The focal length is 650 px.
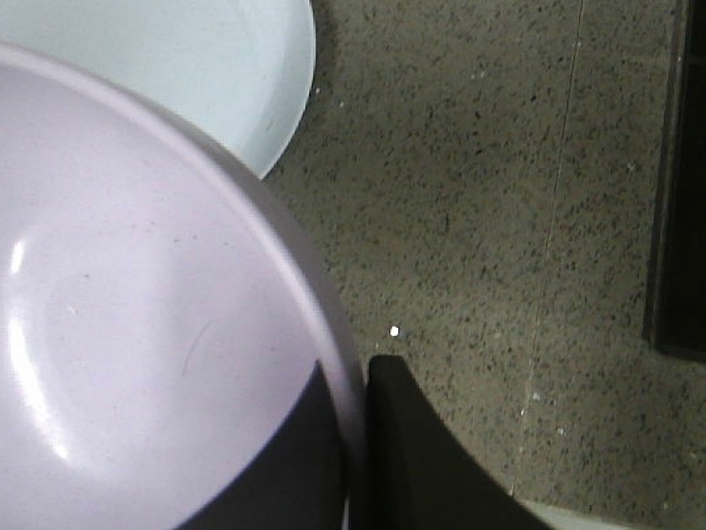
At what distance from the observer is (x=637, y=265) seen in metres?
0.346

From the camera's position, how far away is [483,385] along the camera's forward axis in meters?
0.337

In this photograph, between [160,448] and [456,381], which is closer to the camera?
[160,448]

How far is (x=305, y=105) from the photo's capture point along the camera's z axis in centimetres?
37.0

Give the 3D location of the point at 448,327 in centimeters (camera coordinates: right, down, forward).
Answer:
(5.0, 3.3, 34.4)

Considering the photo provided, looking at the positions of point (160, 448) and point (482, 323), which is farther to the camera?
point (482, 323)

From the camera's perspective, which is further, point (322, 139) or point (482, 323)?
point (322, 139)

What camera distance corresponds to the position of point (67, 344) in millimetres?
163

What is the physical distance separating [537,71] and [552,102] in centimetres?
2.1

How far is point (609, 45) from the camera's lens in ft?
1.207

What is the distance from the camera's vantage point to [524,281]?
34.7cm

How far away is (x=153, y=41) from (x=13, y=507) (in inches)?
11.52

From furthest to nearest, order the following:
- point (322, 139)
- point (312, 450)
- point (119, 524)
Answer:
1. point (322, 139)
2. point (119, 524)
3. point (312, 450)

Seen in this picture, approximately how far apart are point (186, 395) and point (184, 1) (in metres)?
0.298

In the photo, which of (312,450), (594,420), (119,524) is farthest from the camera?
(594,420)

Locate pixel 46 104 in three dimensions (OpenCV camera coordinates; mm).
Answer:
(-60, -31, 127)

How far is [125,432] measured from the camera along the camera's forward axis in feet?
0.538

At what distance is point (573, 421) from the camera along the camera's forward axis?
0.332 m

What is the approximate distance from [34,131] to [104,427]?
74 mm

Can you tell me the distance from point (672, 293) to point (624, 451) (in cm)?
8.5

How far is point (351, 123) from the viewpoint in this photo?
367 millimetres

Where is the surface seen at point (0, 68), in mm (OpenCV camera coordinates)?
(-62, -35, 115)
